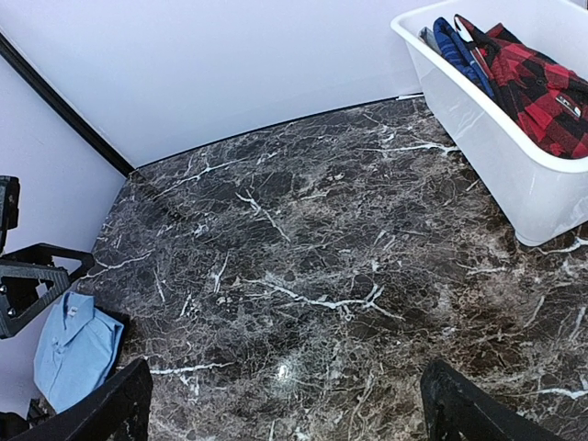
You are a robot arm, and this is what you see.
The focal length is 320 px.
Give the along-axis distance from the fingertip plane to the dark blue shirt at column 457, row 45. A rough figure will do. 26 centimetres
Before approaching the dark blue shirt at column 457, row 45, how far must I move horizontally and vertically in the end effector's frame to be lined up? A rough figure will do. 18 centimetres right and 14 centimetres up
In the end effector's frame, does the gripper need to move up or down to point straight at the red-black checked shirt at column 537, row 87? Up
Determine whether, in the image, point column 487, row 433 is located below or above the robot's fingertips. Below
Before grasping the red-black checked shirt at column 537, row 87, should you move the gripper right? Yes
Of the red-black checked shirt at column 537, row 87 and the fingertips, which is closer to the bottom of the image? The fingertips
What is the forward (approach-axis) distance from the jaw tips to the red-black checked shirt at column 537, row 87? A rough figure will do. 25 centimetres
